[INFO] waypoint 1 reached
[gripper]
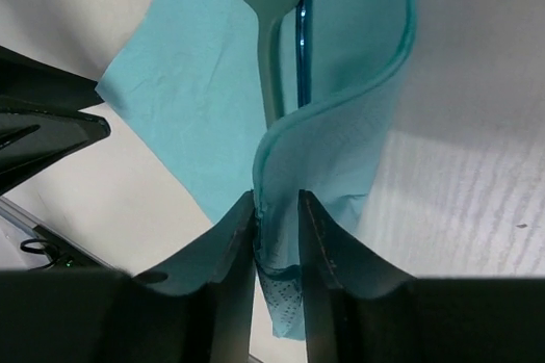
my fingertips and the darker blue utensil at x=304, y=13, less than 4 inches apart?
Yes

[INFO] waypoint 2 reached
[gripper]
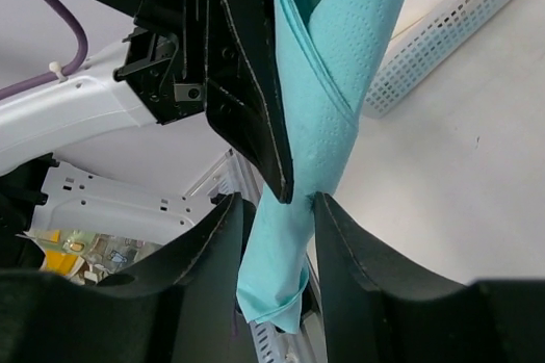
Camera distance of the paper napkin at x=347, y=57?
4.9 inches or so.

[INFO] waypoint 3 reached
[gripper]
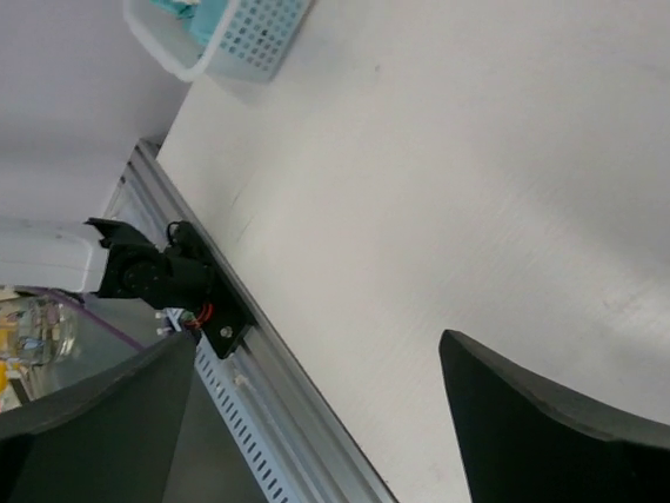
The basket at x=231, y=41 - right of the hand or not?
No

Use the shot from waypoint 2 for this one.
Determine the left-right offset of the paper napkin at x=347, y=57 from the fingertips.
It comes to 0.9 inches to the right.

